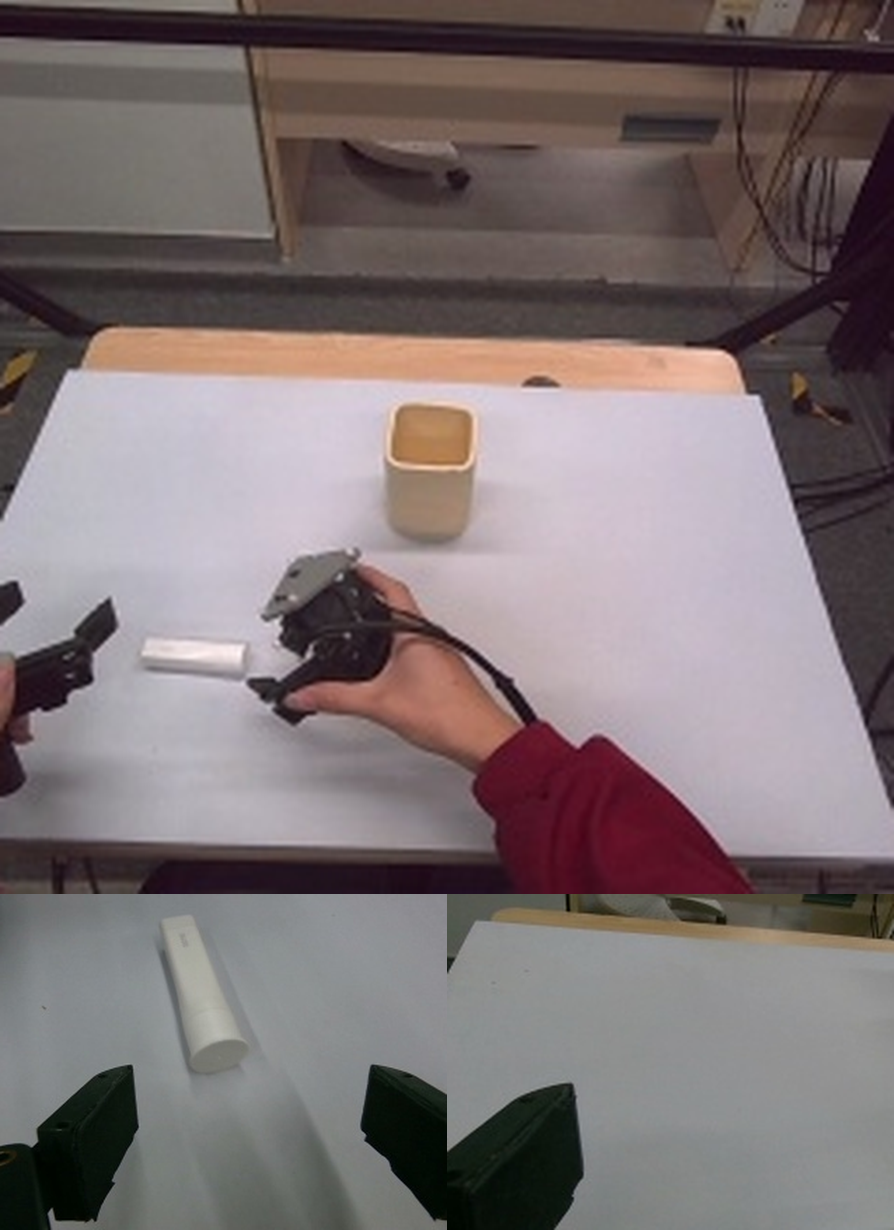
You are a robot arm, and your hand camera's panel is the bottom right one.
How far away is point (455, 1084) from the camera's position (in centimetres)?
24.7

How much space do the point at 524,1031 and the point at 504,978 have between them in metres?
0.072

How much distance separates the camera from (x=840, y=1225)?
0.191 m

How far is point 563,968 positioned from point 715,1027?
13.7cm

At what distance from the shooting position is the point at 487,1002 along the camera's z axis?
0.313 meters

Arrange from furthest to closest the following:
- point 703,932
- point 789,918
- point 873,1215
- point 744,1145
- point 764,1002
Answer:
1. point 789,918
2. point 703,932
3. point 764,1002
4. point 744,1145
5. point 873,1215

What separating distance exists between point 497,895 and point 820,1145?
1.350 metres

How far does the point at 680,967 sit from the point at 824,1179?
23.7 centimetres

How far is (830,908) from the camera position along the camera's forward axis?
1533 millimetres

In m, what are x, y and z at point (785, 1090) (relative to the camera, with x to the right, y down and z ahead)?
(0.075, 0.018, 0.266)

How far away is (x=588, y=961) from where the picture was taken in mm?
375

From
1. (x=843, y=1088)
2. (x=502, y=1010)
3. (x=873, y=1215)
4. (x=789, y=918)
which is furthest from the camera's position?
(x=789, y=918)

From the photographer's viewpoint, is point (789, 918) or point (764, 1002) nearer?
point (764, 1002)

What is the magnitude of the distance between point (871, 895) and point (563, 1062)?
161.0 centimetres

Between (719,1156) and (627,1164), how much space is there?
0.047 m

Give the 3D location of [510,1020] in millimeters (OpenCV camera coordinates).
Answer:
(-105, -28, 299)

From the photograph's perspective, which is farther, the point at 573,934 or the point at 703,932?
the point at 703,932

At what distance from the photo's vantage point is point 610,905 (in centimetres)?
186.9

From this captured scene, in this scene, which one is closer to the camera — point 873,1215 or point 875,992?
point 873,1215

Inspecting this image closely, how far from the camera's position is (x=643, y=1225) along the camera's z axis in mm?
187

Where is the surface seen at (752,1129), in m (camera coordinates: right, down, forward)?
(0.047, 0.038, 0.236)

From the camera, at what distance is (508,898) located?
4.383 feet

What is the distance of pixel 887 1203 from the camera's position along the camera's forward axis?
7.96 inches
